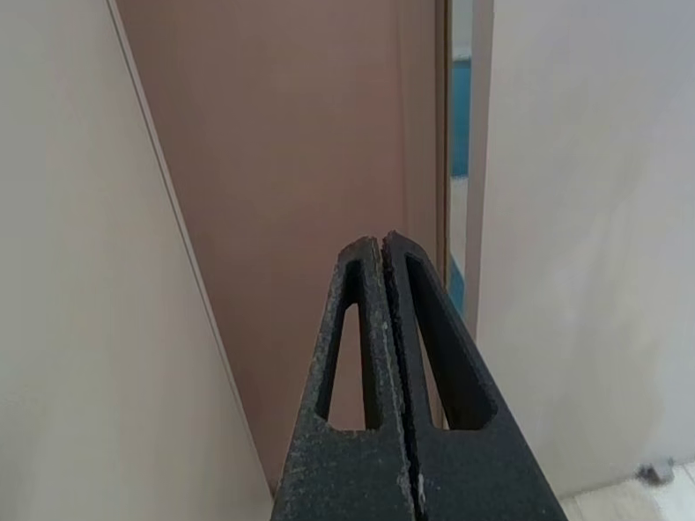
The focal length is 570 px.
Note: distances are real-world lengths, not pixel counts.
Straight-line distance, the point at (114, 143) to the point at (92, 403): twenty centimetres.
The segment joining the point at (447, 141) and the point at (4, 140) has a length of forty-eight centimetres.
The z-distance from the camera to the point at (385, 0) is sixty-one centimetres.
